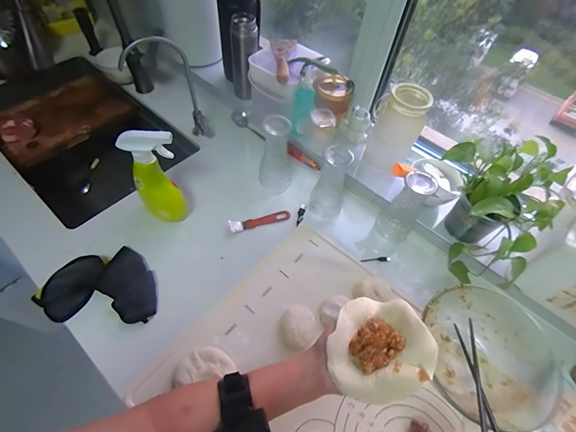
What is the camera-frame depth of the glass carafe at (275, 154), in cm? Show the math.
Edges: (275, 114), (275, 193)
Actual size across the line of sight ≈ 16.9 cm
Apparent size = 193 - 114 = 79 px
Focal length ≈ 310 px
Depth = focal length × actual size / apparent size = 310 × 16.9 / 79 = 66.3 cm
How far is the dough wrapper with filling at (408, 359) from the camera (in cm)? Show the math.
Edges: (326, 351), (438, 351)
Actual size across the line of sight ≈ 13.9 cm
Apparent size = 438 - 326 = 112 px
Depth = focal length × actual size / apparent size = 310 × 13.9 / 112 = 38.5 cm
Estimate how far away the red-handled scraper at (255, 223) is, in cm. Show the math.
Edges: (229, 227), (290, 216)
Actual size across the line of sight ≈ 13.5 cm
Apparent size = √((290 - 229)² + (227 - 216)²) = 62 px
Depth = focal length × actual size / apparent size = 310 × 13.5 / 62 = 67.5 cm
